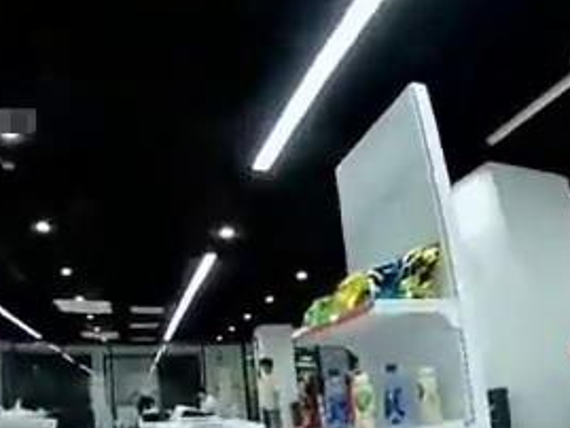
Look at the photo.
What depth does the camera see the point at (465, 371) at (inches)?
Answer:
46.8 inches.
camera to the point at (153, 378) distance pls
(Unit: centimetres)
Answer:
631.3 centimetres.
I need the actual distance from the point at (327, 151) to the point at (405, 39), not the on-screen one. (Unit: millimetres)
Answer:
1233 millimetres.
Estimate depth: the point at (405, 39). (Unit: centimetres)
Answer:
250.5 centimetres.
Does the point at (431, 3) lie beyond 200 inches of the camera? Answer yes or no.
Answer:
No.
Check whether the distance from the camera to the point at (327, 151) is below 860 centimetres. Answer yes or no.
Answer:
Yes.
